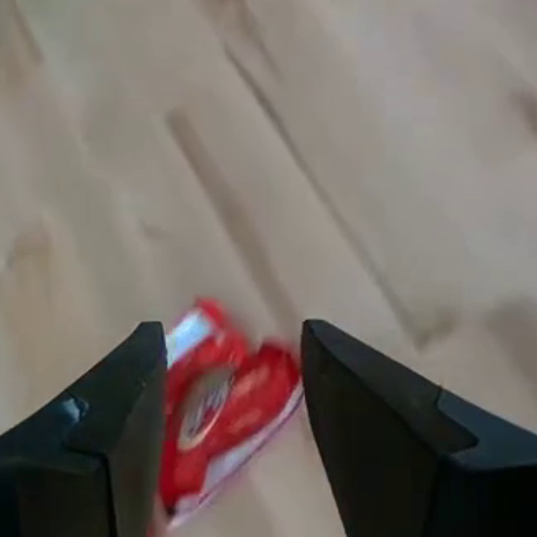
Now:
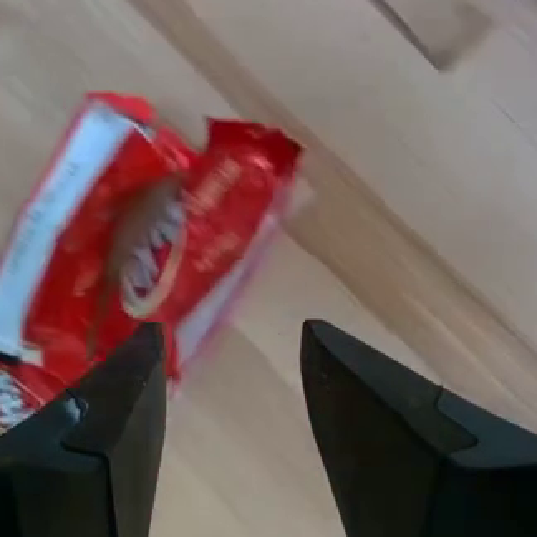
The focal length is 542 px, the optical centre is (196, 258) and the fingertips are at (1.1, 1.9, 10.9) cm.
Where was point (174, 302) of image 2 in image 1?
[209, 446]
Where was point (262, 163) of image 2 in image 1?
[284, 375]
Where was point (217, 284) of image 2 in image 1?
[240, 443]
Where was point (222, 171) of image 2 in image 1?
[259, 372]
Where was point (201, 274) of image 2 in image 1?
[229, 433]
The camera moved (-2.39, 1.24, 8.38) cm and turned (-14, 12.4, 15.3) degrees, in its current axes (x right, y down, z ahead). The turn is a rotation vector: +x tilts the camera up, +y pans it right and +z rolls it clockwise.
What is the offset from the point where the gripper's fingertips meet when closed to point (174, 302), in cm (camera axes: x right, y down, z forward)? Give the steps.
In image 1: (209, 446)
Lens distortion: small
With the camera's turn undone = (209, 446) rotated by (14, -12.4, -15.3) degrees = (124, 315)
Parallax in x = 124 - 174 = -50 px
Pixels from centre = 124 - 196 = -72 px
Depth = (focal length * move right - pixels from centre * move ahead) / parallax = (542 * (-2.39) - (-72) * 8.38) / (-50) = (-1295.38 - (-603.36)) / (-50) = -692.02 / (-50) = 13.8 cm
Right of the camera = (x - centre x) * depth / focal length = (174 - 196) * 13.8 / 542 = -0.6 cm
Down from the camera = (y - centre y) * depth / focal length = (302 - 258) * 13.8 / 542 = 1.1 cm
From the fingertips = (right, down, depth) - fingertips = (-0.6, 1.1, 13.8) - (1.1, 1.9, 10.9) = (-1.7, -0.8, 2.9) cm
Would closing now pinch that exact spot? no
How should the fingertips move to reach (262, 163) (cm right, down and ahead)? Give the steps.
In image 1: (284, 375)
Lens distortion: small
With the camera's turn undone = (284, 375) rotated by (14, -12.4, -15.3) degrees = (176, 230)
Parallax in x = 176 - 262 = -86 px
Pixels from centre = 176 - 196 = -20 px
Depth = (focal length * move right - pixels from centre * move ahead) / parallax = (542 * (-2.39) - (-20) * 8.38) / (-86) = (-1295.38 - (-167.6)) / (-86) = -1127.78 / (-86) = 13.1 cm
Right of the camera = (x - centre x) * depth / focal length = (262 - 196) * 13.1 / 542 = 1.6 cm
Down from the camera = (y - centre y) * depth / focal length = (163 - 258) * 13.1 / 542 = -2.3 cm
From the fingertips = (right, down, depth) - fingertips = (1.6, -2.3, 13.1) - (1.1, 1.9, 10.9) = (0.5, -4.2, 2.2) cm
Would closing now pinch that exact spot? no
